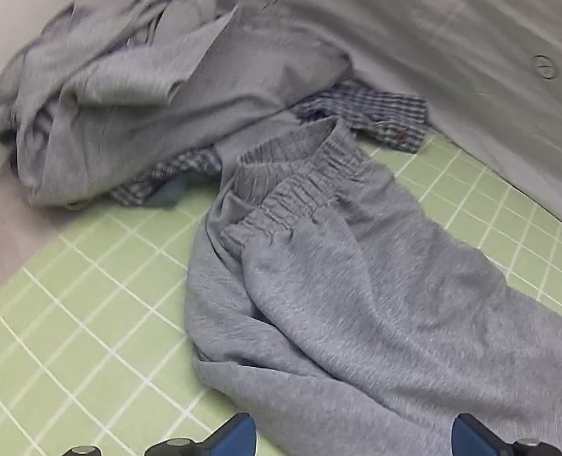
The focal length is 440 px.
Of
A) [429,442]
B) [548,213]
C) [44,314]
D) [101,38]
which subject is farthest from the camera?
[548,213]

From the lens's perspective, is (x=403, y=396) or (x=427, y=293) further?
(x=427, y=293)

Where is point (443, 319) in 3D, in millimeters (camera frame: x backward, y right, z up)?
(-321, 128, -70)

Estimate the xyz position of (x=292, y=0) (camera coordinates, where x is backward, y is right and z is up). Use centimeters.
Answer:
(-57.8, 0.3, 33.7)

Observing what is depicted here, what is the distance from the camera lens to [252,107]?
0.43 m

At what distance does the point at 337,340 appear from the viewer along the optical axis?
29.6 cm

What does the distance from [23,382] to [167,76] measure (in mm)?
266

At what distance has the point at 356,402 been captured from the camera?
264 millimetres

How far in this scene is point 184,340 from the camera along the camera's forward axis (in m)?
0.31

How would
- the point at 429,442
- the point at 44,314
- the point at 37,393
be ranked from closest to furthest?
the point at 429,442 → the point at 37,393 → the point at 44,314

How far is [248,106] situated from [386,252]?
0.645 ft

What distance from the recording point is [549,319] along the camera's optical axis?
1.063 ft

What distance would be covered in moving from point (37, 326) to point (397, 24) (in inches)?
19.73

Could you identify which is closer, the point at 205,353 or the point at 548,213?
the point at 205,353

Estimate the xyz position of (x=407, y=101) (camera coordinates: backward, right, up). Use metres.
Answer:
(-0.525, 0.153, 0.167)

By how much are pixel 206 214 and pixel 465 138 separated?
0.33 meters

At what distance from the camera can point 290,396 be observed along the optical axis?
26.8 centimetres

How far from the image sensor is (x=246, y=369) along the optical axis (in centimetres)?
27.8

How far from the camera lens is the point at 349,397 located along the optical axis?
0.869ft

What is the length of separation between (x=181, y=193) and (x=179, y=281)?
0.351ft

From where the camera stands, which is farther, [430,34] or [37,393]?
[430,34]

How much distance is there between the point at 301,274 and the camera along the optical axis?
0.34m

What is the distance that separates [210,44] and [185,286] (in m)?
0.22
